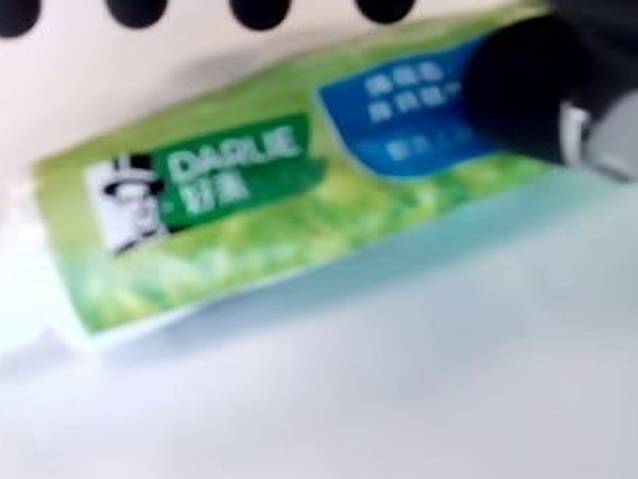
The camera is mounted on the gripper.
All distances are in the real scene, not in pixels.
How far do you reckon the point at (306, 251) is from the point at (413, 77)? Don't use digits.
four centimetres
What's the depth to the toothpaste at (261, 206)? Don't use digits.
thirteen centimetres
